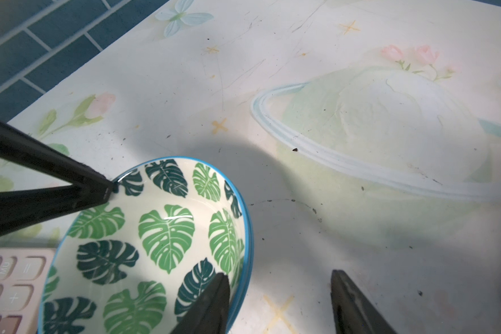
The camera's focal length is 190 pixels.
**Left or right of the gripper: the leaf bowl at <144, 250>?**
Hmm, left.

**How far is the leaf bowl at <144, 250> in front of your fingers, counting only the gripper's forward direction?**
The leaf bowl at <144, 250>: 0.041 m.

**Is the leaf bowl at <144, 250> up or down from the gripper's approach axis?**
It's down in the gripper's frame.

